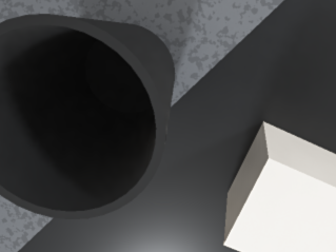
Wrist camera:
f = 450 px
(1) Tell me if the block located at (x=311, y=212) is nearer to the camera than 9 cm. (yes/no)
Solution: No
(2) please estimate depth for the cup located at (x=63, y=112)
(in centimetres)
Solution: Its depth is about 20.5 cm.
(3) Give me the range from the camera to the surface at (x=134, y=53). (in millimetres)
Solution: 139 mm.
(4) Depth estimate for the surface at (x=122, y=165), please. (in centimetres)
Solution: I'd estimate 17.8 cm.
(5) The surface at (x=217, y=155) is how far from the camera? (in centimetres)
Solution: It's about 23.7 cm away.
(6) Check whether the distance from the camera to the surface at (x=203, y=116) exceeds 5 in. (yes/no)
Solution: Yes
